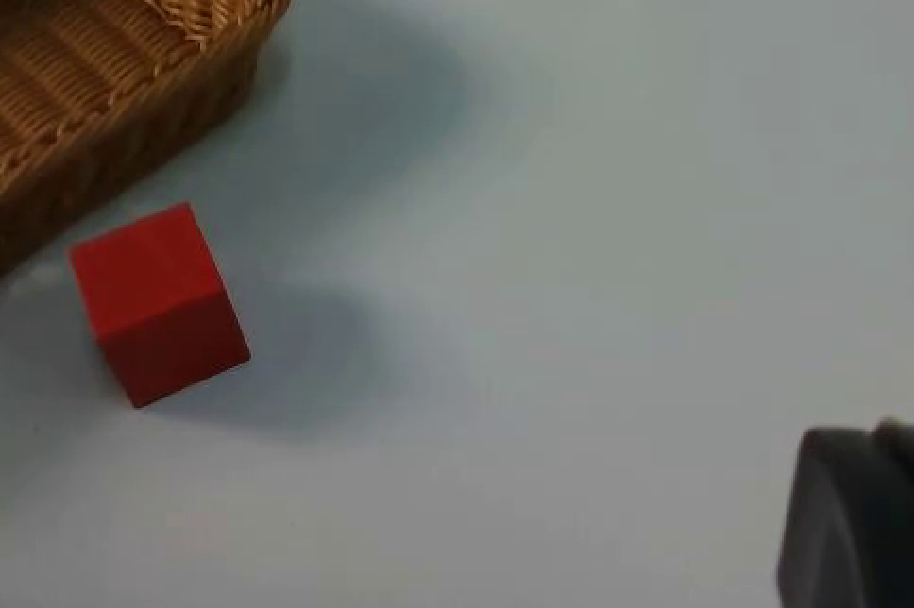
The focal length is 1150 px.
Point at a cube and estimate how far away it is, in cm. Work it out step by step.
Position in the image: (159, 303)
Edge pixels: (123, 225), (190, 385)
Span in pixels = sqrt((190 - 123)^2 + (385 - 225)^2) = 173 px
Actual span: about 6.8 cm
Depth = focal length * actual span / span in pixels = 1150 * 6.8 / 173 = 45.2 cm
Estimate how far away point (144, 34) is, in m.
0.59
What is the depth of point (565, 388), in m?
0.44
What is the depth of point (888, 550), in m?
0.09
